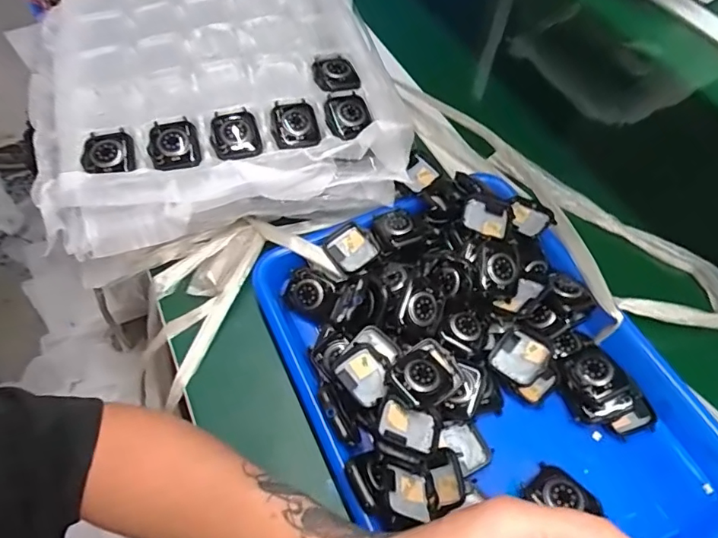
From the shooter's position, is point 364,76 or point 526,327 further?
point 364,76

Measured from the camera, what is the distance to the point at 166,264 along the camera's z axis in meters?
0.440

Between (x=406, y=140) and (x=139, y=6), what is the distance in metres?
0.312

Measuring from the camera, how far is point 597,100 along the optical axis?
2.825ft

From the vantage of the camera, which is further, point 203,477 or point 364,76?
point 364,76

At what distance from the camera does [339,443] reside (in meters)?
0.332

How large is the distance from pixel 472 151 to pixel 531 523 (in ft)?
1.251

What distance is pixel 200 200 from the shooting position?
386 mm

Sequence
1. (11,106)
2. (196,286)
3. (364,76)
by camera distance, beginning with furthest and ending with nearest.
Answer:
(11,106) → (364,76) → (196,286)

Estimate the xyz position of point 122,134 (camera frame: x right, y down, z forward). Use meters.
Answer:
(-0.191, -0.109, 0.405)

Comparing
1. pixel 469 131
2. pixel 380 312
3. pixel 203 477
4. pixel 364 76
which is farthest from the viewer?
pixel 469 131

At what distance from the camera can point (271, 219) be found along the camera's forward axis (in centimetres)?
45.4

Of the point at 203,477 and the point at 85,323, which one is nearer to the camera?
the point at 203,477

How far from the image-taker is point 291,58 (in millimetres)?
454

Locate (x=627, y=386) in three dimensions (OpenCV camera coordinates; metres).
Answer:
(0.188, 0.082, 0.350)

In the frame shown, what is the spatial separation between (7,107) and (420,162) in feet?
4.635

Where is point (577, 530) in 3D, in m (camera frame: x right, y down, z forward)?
(0.097, 0.116, 0.223)

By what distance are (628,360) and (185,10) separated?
20.39 inches

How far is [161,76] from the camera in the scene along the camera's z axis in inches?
17.54

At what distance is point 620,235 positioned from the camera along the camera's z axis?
470mm

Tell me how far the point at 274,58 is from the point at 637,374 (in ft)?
1.323

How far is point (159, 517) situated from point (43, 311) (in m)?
1.067

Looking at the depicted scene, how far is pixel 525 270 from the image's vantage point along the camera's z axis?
403 mm
